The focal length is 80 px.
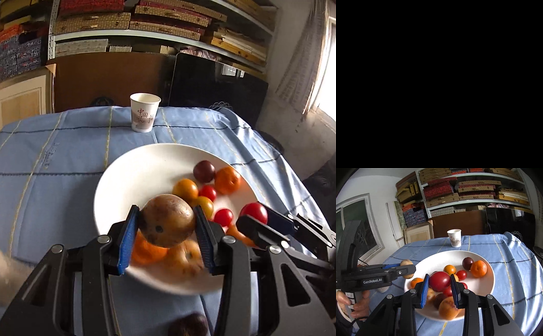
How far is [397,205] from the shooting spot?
1.23 metres

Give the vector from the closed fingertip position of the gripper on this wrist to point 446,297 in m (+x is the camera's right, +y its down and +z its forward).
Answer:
(0.012, 0.046, 0.016)

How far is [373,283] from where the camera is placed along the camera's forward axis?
68mm

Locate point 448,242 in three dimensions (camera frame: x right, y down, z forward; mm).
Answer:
(54, -87, 498)

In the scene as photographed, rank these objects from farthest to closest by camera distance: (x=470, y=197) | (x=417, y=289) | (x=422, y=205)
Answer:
(x=422, y=205) > (x=470, y=197) > (x=417, y=289)

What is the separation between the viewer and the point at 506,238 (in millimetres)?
343

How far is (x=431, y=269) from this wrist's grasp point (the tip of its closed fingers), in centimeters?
16.7

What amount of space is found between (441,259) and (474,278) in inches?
5.91

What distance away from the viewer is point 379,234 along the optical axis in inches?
41.46

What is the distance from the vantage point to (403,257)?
0.46 m

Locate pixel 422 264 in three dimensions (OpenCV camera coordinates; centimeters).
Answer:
(-6.5, 3.4, 29.4)

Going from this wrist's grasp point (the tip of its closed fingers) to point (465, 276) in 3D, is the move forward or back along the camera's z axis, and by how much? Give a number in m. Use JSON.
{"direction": "forward", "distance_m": 0.075}

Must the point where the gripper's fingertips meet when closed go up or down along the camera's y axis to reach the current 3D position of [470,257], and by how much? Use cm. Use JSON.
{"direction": "up", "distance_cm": 3.1}

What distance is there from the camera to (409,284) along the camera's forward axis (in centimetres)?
21.6

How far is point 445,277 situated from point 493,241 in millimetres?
416

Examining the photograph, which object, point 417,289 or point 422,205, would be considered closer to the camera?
point 417,289

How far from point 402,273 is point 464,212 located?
1.18 m

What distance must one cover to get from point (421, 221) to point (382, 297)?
1.46 metres

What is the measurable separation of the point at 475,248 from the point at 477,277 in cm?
19.9

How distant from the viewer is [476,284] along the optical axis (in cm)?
19.0

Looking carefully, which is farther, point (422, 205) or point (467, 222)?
point (422, 205)

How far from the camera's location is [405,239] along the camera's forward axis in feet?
4.93

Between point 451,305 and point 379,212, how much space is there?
1.63 meters

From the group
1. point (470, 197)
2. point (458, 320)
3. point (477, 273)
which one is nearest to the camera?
point (458, 320)

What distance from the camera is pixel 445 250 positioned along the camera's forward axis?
424 mm

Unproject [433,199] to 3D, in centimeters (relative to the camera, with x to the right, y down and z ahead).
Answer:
(-10.5, -89.8, 103.4)

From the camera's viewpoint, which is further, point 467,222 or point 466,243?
point 467,222
